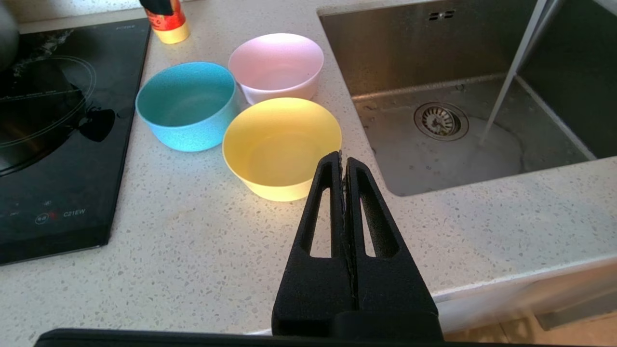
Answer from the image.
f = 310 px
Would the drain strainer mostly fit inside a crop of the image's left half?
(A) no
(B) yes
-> A
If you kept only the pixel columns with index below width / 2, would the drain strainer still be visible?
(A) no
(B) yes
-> A
